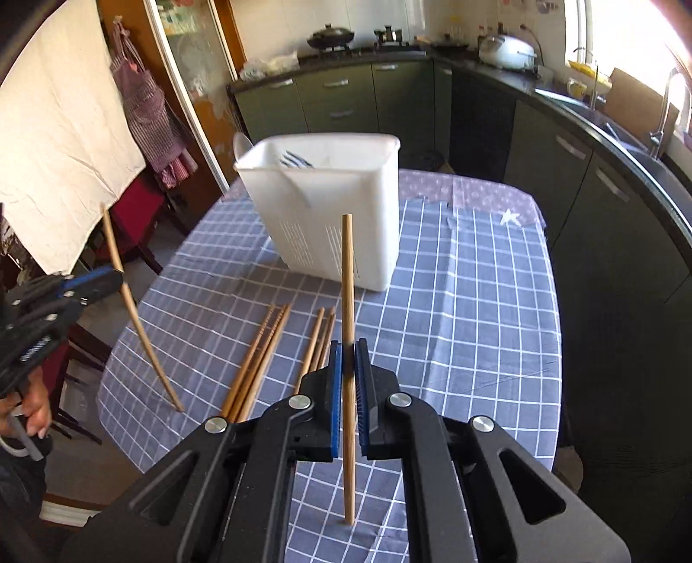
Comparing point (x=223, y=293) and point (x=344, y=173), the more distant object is point (x=223, y=293).
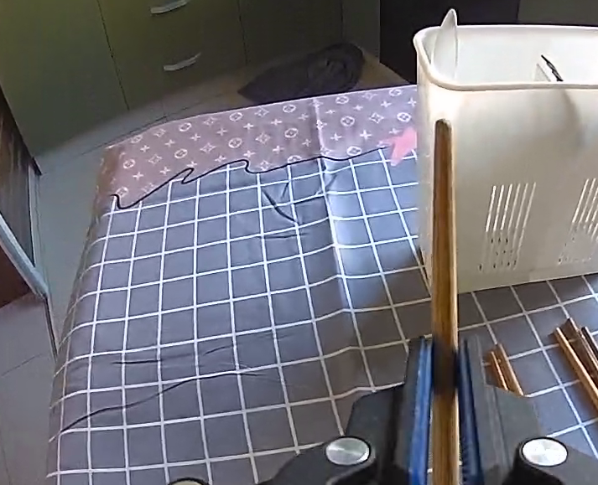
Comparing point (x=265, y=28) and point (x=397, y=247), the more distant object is point (x=265, y=28).
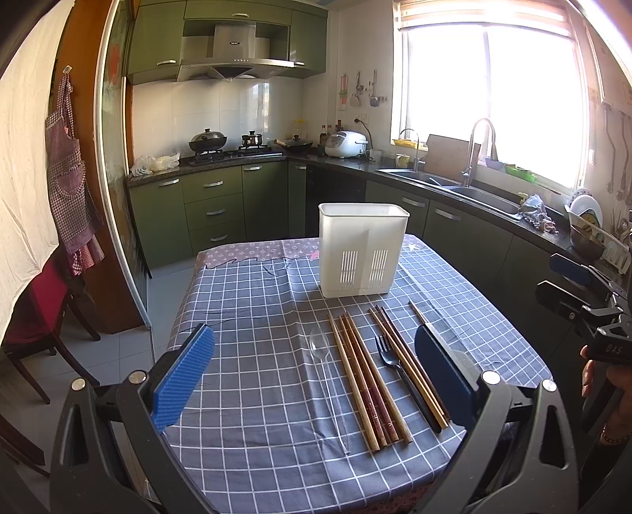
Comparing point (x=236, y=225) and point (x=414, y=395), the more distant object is point (x=236, y=225).
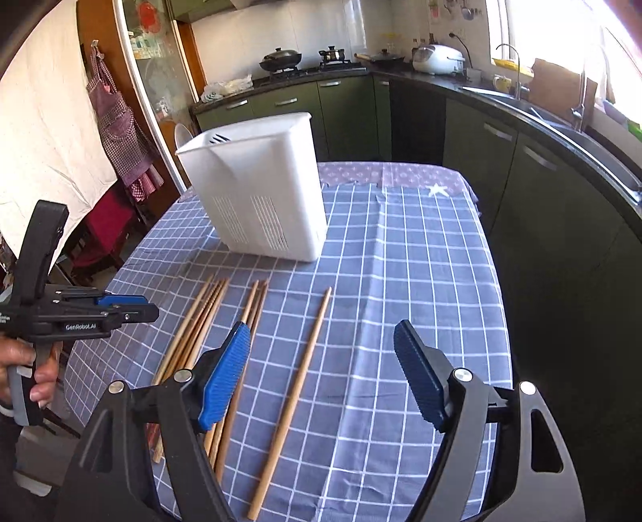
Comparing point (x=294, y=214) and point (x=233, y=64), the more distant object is point (x=233, y=64).
